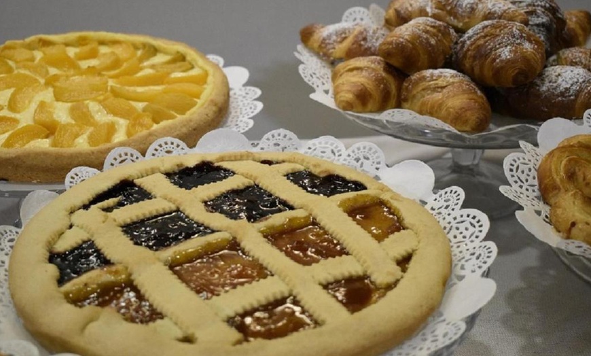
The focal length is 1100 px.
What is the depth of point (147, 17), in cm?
139.1
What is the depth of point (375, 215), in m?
0.886
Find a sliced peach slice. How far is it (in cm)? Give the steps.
Location: (79, 87)
Opposite edges: (54, 91), (108, 84)
Apparent span = sqrt((108 - 54)^2 + (91 - 84)^2) = 54 px
True span: about 5.4 cm
Distance = focal length * true span / apparent span = 1100 * 5.4 / 54 = 110.0 cm
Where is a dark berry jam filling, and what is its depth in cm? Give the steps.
Location: (164, 230)
Opposite edges: (126, 234), (212, 229)
Apparent span = sqrt((212 - 126)^2 + (234 - 229)^2) = 86 px
True span: about 6.7 cm
Distance = focal length * true span / apparent span = 1100 * 6.7 / 86 = 85.7 cm
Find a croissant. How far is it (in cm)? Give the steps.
Location: (499, 54)
Opposite edges: (454, 51), (545, 56)
Apparent span = sqrt((545 - 454)^2 + (56 - 51)^2) = 91 px
True span: about 8.6 cm
Distance = focal length * true span / apparent span = 1100 * 8.6 / 91 = 104.0 cm
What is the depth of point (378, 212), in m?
0.890
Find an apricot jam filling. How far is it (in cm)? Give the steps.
Location: (219, 271)
Opposite edges: (178, 276), (262, 265)
Apparent span = sqrt((262 - 178)^2 + (276 - 265)^2) = 85 px
True span: about 6.3 cm
Distance = focal length * true span / apparent span = 1100 * 6.3 / 85 = 81.5 cm
